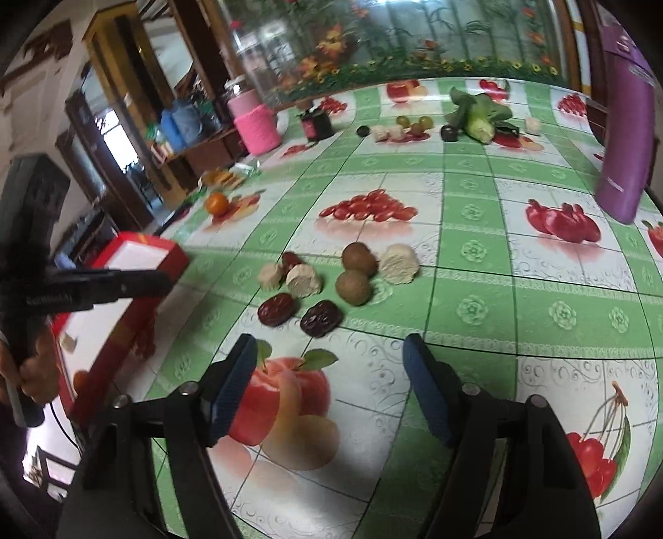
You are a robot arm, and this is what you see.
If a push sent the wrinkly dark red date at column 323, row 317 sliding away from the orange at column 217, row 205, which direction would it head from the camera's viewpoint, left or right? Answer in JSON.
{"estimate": "right"}

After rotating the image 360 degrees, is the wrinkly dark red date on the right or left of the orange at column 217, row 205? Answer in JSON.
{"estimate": "right"}

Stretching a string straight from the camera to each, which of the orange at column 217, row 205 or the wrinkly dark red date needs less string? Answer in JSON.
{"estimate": "the wrinkly dark red date"}

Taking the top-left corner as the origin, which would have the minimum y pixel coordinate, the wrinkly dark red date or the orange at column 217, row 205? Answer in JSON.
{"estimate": "the orange"}

